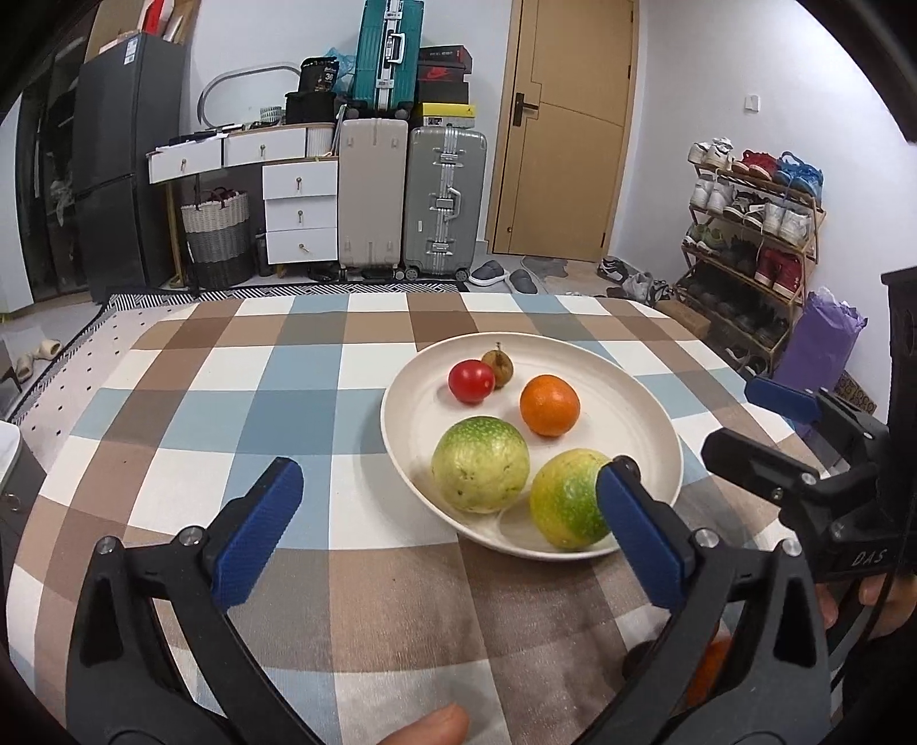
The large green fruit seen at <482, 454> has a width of 4.5 cm.
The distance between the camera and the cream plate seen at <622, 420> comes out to 24.4 cm.
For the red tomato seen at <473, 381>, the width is 3.0 cm.
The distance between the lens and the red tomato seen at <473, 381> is 23.8 cm.
